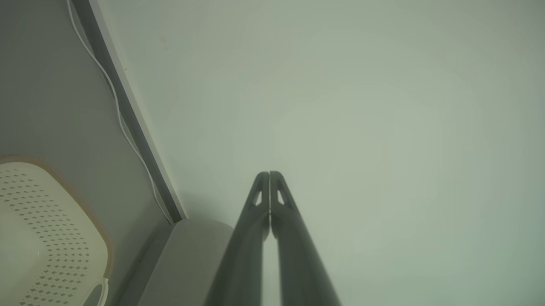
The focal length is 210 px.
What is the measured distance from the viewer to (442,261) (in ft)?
3.195

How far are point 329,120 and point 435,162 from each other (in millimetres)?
403

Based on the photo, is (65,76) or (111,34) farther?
(111,34)

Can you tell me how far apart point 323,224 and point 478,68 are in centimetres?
71.9

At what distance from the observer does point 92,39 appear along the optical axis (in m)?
0.528

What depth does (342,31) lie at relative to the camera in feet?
1.674

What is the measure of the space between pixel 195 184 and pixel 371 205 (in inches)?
27.45

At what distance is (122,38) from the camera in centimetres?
53.9

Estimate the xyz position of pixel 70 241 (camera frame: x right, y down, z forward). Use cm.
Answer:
(-40.6, 15.4, 38.3)

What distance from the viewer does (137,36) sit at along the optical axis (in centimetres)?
53.5

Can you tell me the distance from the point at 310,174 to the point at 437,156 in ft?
1.400

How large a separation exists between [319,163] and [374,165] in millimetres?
190

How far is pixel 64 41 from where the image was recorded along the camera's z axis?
46.0cm

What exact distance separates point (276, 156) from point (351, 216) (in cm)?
41.5

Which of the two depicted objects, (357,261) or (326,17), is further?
(357,261)

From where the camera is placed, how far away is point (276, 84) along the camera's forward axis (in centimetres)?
59.0

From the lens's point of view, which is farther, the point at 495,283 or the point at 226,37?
the point at 495,283

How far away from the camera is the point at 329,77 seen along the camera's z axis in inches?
22.55

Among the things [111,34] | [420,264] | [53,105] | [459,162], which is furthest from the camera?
[420,264]

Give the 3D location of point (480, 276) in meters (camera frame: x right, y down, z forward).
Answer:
(1.081, 0.601, 1.028)

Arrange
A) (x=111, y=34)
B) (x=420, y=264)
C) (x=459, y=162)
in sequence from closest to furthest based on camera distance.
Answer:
1. (x=111, y=34)
2. (x=459, y=162)
3. (x=420, y=264)

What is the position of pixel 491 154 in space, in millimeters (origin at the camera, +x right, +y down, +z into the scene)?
(714, -28, 655)

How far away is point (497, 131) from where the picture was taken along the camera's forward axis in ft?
2.017
